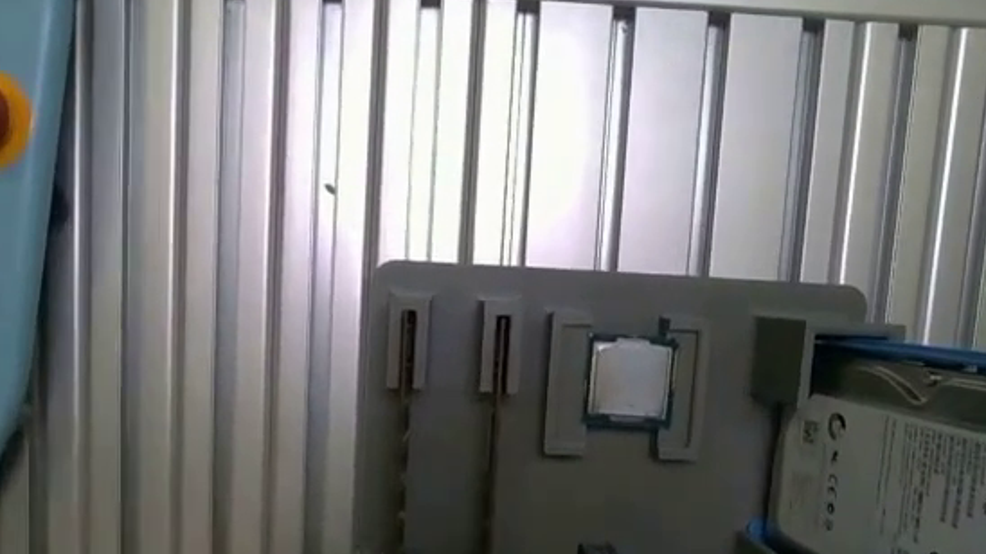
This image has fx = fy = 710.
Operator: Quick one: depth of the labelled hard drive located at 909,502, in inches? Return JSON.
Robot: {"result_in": 8.5}
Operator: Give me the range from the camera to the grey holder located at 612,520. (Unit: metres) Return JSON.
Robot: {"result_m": 0.302}
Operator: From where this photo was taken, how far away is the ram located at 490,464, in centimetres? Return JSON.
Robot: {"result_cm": 29.6}
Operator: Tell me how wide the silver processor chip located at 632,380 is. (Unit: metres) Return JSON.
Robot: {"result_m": 0.033}
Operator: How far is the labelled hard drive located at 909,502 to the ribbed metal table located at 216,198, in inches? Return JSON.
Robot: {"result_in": 10.7}
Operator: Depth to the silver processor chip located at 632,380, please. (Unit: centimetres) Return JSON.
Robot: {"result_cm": 28.4}
